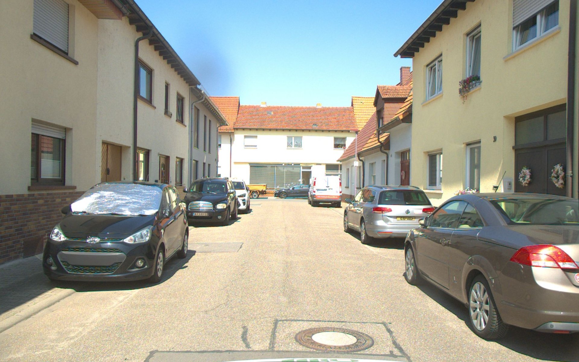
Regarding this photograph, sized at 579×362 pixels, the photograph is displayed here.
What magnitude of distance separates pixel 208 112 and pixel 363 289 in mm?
26548

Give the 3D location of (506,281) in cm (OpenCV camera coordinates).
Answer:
(203, 94, 465)

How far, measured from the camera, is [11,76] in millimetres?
8625

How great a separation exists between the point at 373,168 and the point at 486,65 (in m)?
15.5

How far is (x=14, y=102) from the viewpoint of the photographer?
345 inches

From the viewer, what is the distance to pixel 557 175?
358 inches

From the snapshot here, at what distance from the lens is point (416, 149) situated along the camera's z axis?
58.3 feet

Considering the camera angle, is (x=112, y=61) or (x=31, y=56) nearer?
(x=31, y=56)

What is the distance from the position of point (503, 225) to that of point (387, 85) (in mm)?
21744

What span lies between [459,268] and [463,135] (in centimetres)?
849

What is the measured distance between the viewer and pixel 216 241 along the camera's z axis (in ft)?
41.6

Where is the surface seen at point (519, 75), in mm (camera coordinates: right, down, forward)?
(4732, -2046, 10228)

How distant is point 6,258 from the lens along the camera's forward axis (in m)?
8.48

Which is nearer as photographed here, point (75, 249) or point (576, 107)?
point (75, 249)

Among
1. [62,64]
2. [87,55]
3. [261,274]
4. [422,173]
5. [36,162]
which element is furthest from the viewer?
[422,173]

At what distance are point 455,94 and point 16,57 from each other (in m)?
10.9

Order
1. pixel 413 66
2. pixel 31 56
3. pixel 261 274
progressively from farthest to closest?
pixel 413 66 > pixel 31 56 > pixel 261 274

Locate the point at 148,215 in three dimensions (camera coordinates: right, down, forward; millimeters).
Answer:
(-2306, 568, 7689)

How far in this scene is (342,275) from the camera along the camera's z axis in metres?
8.11

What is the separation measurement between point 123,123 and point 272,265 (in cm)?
813

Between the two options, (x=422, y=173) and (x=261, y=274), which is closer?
(x=261, y=274)

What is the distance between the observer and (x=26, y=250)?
30.0 feet

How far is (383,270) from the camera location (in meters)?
8.74
